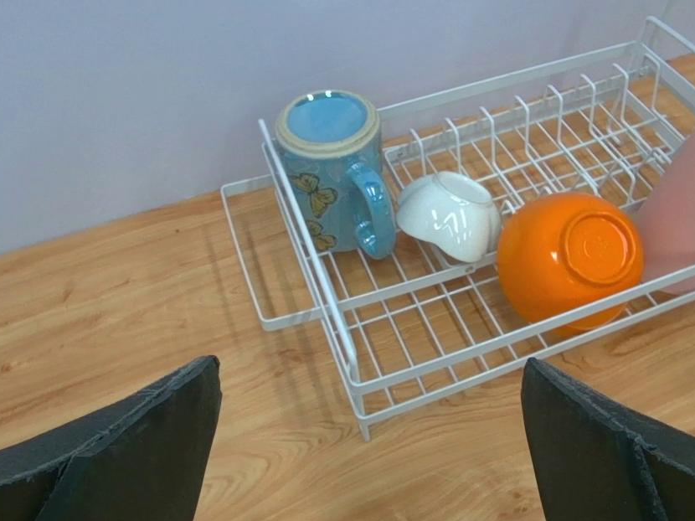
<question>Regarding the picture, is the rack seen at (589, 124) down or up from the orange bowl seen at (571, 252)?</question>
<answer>up</answer>
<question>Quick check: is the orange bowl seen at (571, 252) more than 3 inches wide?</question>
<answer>yes</answer>
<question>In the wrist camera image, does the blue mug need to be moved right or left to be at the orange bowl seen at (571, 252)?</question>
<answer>right</answer>
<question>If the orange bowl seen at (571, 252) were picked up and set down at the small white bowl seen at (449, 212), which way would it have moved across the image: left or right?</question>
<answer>left</answer>
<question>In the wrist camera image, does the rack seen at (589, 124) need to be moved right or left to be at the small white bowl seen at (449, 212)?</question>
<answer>left</answer>
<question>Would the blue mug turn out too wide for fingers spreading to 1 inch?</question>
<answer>yes</answer>
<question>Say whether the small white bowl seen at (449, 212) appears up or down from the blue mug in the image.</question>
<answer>down</answer>
